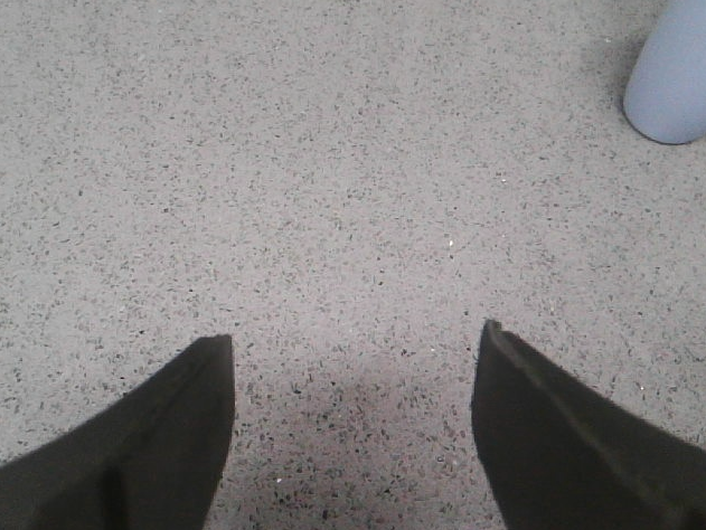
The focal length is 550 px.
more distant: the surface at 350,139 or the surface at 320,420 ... surface at 350,139
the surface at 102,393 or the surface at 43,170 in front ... surface at 102,393
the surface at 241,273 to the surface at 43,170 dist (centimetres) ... 13
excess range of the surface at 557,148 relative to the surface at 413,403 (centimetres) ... 7
